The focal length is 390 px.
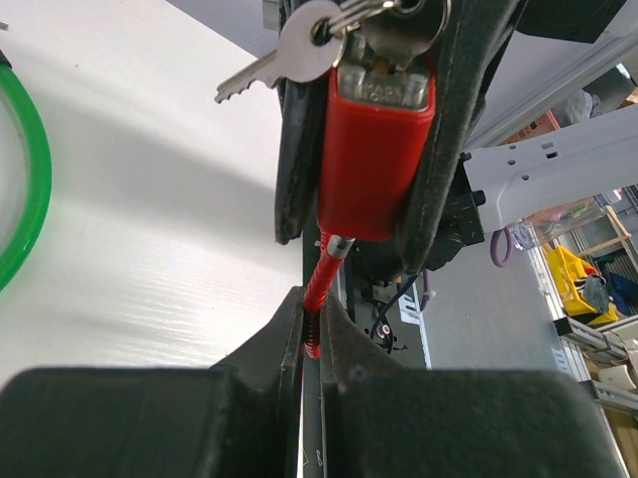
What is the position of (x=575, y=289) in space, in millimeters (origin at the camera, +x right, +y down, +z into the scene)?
(1641, 325, 2467)

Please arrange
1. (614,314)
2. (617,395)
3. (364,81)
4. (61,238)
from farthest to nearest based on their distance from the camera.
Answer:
(614,314) → (617,395) → (61,238) → (364,81)

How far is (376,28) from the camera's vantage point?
0.220 feet

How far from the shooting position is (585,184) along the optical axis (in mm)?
311

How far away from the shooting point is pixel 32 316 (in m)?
0.233

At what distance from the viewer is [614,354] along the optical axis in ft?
2.536

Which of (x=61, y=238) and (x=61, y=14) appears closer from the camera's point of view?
(x=61, y=238)

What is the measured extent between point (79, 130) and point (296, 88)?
30.5 cm

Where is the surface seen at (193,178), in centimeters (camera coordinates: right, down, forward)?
(-11.4, -5.4, 35.6)

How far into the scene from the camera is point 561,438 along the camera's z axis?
0.101 feet

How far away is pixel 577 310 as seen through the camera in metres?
2.445

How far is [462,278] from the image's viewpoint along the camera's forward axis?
57.2 cm

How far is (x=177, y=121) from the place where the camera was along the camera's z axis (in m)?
0.375

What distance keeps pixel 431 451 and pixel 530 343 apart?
2.249ft

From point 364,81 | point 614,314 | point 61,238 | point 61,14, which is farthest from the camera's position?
point 614,314

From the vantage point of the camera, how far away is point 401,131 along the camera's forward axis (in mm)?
66

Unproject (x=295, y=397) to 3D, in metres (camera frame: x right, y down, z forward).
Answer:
(-0.004, 0.030, 0.073)

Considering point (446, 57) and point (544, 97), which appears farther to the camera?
point (544, 97)

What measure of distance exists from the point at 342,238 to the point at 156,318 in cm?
22.7

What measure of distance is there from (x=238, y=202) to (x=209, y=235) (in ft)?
0.174

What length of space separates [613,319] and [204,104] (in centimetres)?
296.2

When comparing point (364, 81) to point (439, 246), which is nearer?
point (364, 81)
